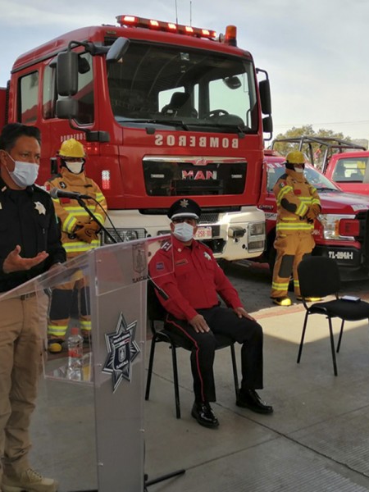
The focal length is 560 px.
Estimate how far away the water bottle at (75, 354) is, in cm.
234.8
